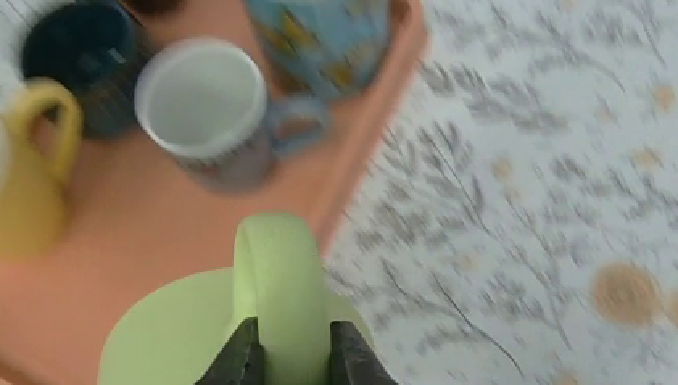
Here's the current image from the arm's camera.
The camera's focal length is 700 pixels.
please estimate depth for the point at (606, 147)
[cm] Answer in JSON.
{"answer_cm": 45.9}
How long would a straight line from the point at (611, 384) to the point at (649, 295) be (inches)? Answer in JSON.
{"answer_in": 2.3}
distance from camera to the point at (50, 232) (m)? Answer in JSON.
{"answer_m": 0.434}
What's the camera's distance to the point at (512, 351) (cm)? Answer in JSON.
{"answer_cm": 41.4}
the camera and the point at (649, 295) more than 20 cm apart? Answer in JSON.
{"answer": true}
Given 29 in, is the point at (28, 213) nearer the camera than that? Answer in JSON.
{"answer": true}
